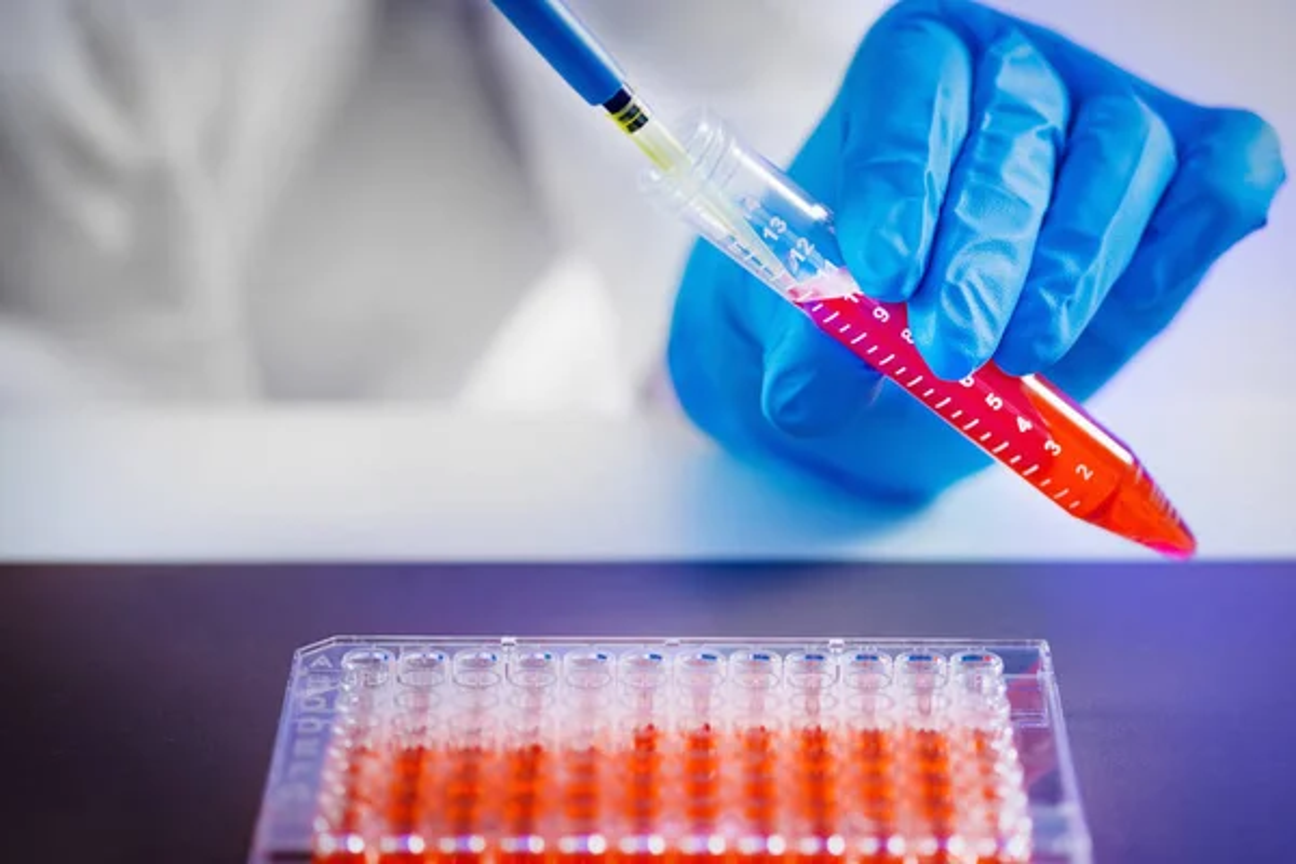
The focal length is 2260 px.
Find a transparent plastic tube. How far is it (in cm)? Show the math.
Location: (891, 351)
Opposite edges: (675, 160), (1189, 554)
Size in the image = √((1189 − 675)² + (554 − 160)²) = 648 px
Physical size ≈ 11.3 cm
Distance from the camera = focal length × physical size ÷ size in the image = 2260 × 11.3 ÷ 648 = 39.4 cm
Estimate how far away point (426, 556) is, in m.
0.45
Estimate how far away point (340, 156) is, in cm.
54.2
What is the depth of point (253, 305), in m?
0.56
